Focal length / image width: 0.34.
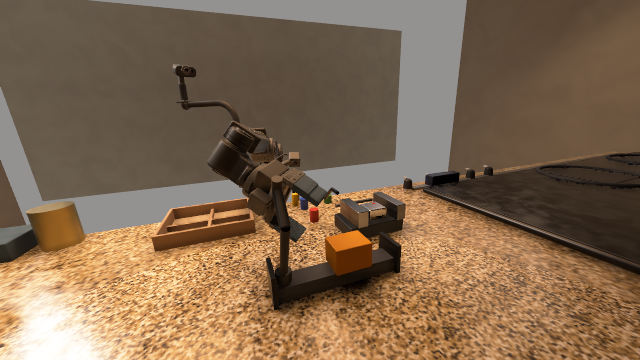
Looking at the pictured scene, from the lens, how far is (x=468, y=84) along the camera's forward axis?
3490 mm

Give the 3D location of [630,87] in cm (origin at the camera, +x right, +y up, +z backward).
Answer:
(275.3, 82.0, -209.4)

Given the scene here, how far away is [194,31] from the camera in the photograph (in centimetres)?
407.8

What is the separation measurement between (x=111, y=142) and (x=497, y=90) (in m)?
6.015

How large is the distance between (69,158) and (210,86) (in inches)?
100.97

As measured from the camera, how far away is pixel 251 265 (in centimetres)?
48.6

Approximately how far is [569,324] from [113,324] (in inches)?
25.97

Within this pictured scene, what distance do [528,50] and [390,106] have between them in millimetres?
3092

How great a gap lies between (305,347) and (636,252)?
0.630 metres

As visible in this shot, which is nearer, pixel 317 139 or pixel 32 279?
pixel 32 279

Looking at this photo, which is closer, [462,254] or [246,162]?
[246,162]

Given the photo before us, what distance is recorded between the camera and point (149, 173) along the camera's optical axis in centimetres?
434.6

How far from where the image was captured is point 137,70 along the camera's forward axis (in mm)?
3938

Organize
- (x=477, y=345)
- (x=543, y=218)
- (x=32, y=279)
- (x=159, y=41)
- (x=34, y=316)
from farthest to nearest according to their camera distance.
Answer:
(x=159, y=41) → (x=543, y=218) → (x=32, y=279) → (x=34, y=316) → (x=477, y=345)

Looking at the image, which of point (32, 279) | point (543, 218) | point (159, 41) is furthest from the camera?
point (159, 41)

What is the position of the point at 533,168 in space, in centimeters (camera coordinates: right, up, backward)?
(102.8, 5.5, -113.8)

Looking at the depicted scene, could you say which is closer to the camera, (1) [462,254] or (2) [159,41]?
(1) [462,254]

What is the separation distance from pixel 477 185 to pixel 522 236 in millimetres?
340

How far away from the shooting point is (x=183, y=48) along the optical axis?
4.081m

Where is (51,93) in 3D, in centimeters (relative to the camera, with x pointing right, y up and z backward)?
(-414.5, 133.6, -364.7)

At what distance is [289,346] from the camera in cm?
31.2

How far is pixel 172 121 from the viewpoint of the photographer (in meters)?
4.278

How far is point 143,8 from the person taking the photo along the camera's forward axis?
3.781 m
